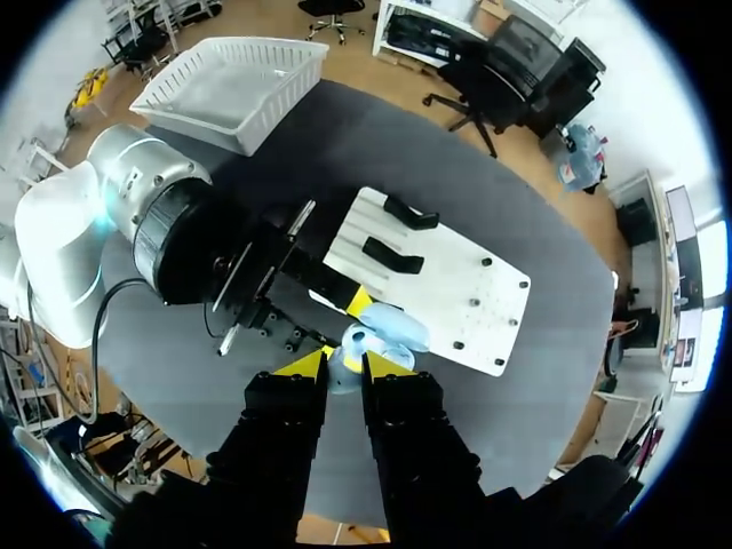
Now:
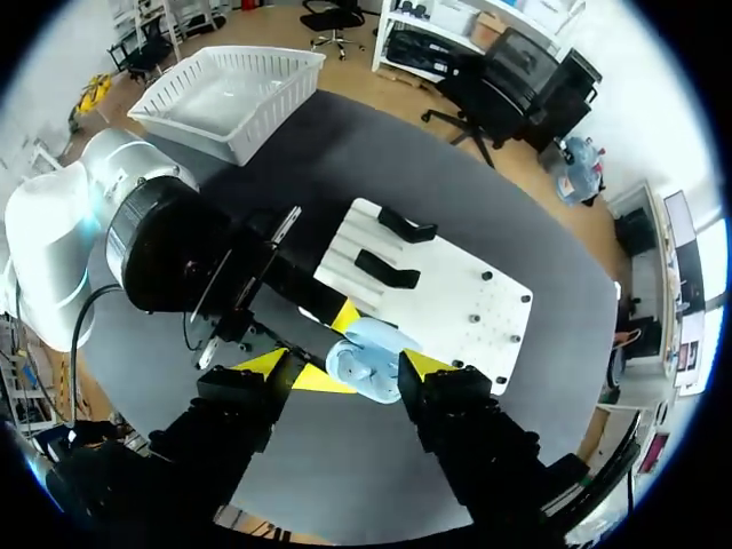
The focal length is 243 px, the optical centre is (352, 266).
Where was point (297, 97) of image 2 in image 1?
[302, 88]
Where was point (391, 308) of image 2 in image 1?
[397, 292]
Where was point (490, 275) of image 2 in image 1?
[489, 261]
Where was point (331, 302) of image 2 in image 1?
[345, 290]
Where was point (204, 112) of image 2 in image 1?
[209, 105]
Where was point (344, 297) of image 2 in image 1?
[358, 285]
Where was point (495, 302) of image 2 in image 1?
[494, 287]
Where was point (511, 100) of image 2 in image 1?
[514, 86]
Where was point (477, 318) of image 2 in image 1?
[477, 302]
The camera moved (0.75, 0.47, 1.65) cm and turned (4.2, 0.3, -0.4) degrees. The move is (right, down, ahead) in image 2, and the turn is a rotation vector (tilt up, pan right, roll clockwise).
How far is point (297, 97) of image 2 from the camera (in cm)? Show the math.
Match in image 1: (302, 88)
Lens distortion: too large to triangulate
Depth by eye ≈ 32.2 cm
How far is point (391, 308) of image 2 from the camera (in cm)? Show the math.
Match in image 1: (397, 292)
Lens distortion: small
Without the rotation = (397, 292) rotated by (-4.2, -0.3, 0.4) degrees = (396, 310)
Shift in x = 396 − 391 = 5 px, too small to triangulate
Depth by eye ≈ 27.0 cm
